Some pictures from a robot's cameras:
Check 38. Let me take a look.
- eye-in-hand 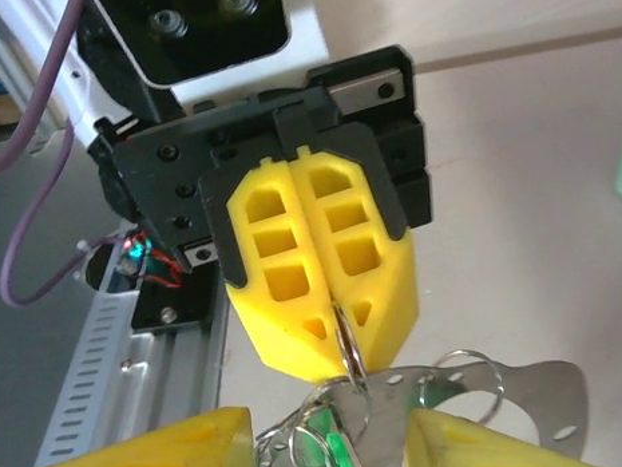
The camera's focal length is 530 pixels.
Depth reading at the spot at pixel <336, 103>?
159 mm
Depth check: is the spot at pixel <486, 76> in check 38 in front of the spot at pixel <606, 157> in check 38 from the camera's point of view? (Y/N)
N
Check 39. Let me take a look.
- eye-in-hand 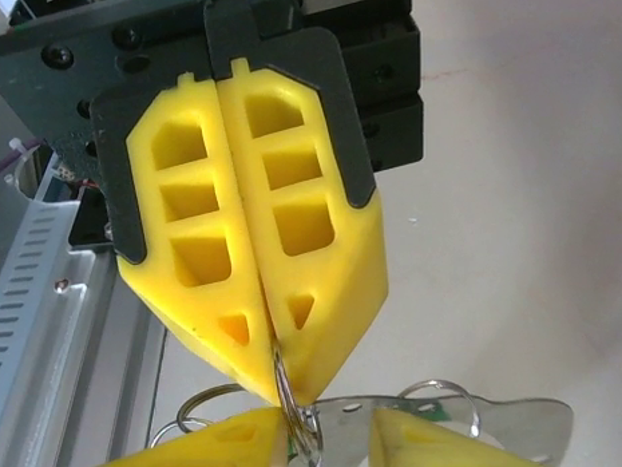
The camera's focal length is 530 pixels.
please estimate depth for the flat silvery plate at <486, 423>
272 mm
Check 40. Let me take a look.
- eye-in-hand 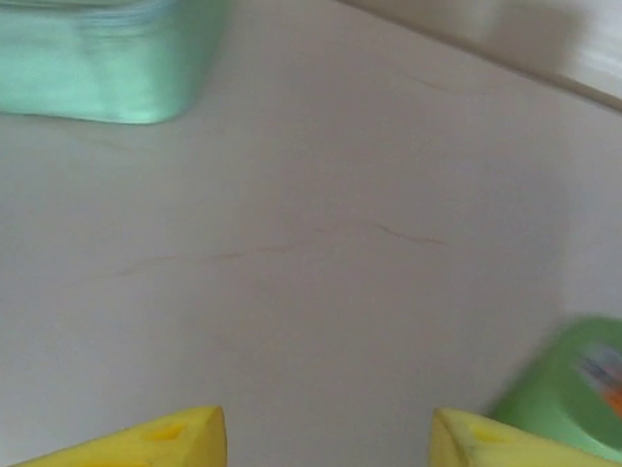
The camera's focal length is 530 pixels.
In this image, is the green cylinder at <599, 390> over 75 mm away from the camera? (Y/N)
Y
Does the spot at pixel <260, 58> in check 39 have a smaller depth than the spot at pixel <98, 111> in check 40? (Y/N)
Y
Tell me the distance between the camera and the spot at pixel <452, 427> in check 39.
274 mm
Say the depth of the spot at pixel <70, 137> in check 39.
133 mm
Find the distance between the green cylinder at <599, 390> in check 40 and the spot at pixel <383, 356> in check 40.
132 mm
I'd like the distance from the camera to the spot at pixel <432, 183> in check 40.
369 mm
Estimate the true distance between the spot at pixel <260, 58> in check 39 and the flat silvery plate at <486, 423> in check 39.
236 mm
